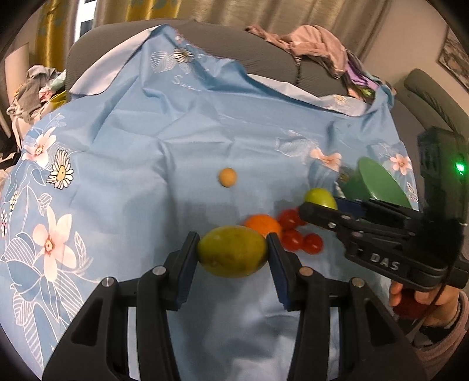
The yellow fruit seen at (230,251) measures 1.7 inches across.
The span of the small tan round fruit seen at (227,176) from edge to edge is 1.0 inches.
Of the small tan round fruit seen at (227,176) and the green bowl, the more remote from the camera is the green bowl.
